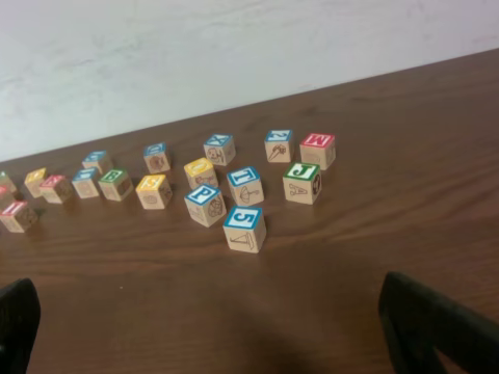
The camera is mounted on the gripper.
Input: Before the grasp: does the block @ (243,223) fit within a 2 centimetres grip aperture? Answer in JSON.
Output: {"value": false}
Input: Depth of the block @ (243,223) from the viewer in cm? Roughly is fine. Answer in JSON.
Output: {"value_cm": 30}
